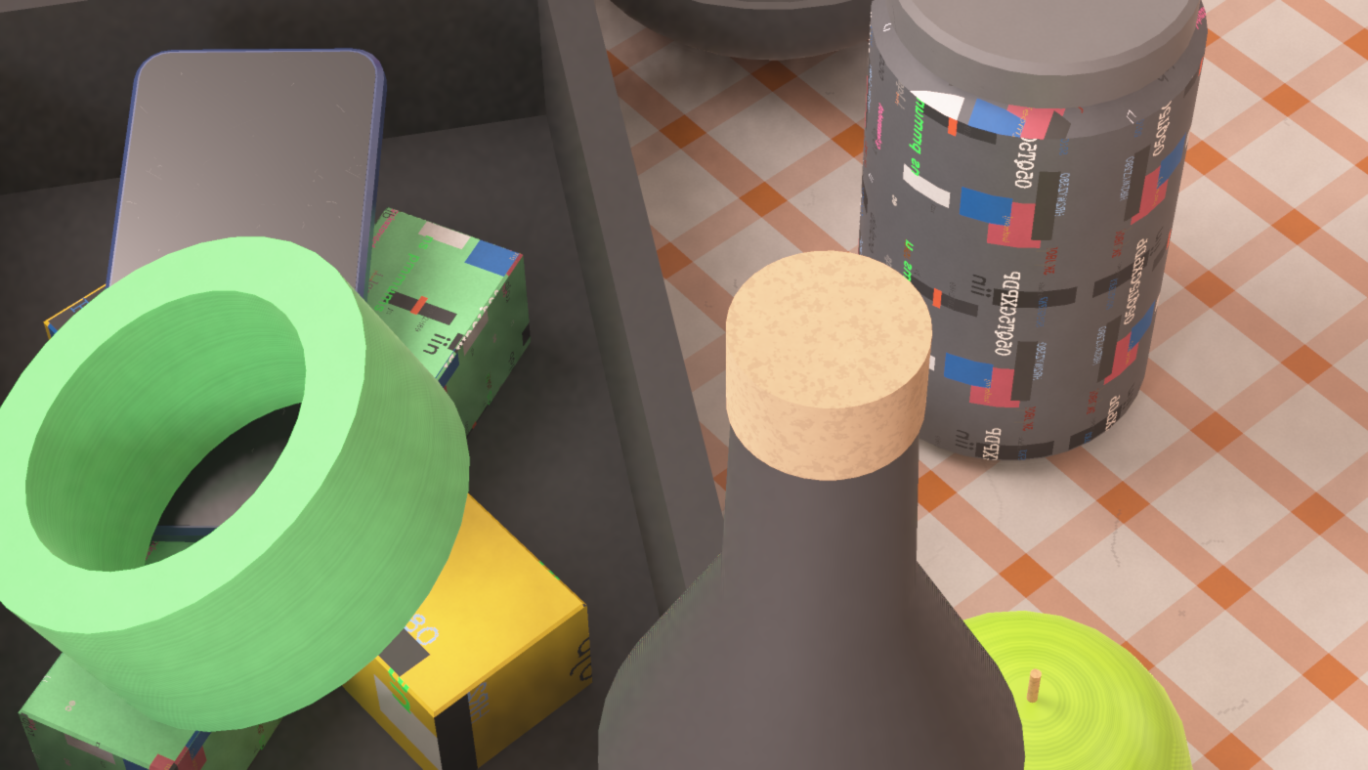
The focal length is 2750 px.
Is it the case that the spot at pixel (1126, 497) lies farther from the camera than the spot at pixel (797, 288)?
yes
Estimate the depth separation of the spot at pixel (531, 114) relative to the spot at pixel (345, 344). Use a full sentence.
The camera's distance to the spot at pixel (531, 114) is greater than its distance to the spot at pixel (345, 344) by 22.3 cm.
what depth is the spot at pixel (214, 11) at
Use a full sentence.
From the lens, the spot at pixel (214, 11) is about 78.7 cm away.
